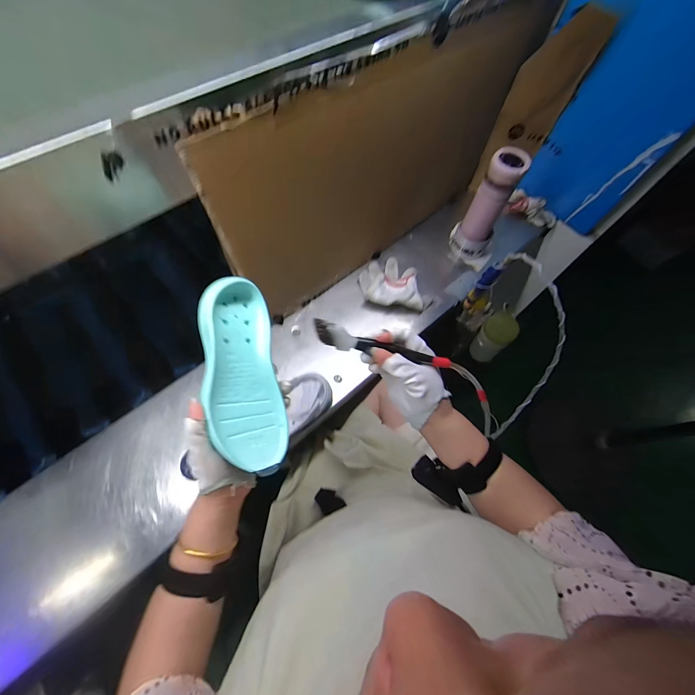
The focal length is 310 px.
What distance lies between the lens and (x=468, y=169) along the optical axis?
0.76 metres

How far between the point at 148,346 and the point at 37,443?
0.819ft

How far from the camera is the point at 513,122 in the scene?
67.0 centimetres

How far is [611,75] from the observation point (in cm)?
57.6

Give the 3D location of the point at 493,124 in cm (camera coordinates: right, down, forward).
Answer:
(31.7, -48.3, 67.9)

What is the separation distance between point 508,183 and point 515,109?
8.52 inches

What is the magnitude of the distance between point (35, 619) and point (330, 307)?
2.210 feet

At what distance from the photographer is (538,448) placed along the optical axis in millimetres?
1372

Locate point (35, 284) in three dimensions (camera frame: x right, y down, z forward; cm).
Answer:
(-69.9, -14.1, 70.3)

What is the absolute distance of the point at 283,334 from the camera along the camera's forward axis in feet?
2.13

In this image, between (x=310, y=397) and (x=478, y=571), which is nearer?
(x=478, y=571)

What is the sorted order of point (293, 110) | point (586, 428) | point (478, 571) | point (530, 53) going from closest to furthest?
point (478, 571) → point (293, 110) → point (530, 53) → point (586, 428)

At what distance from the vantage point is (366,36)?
0.36 meters

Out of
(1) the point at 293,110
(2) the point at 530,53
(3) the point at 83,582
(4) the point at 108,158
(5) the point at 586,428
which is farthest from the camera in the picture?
(5) the point at 586,428

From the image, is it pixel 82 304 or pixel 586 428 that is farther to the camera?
pixel 586 428

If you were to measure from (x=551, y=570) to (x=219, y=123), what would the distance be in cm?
50.2

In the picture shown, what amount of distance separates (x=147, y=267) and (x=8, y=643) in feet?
2.24

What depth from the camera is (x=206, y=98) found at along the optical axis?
0.30m

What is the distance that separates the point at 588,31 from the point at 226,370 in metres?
0.78

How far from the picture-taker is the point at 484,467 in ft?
1.21

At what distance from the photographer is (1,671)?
0.43 m

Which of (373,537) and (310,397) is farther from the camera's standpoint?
(310,397)

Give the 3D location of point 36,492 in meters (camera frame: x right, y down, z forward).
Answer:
(-0.508, 0.237, 0.513)
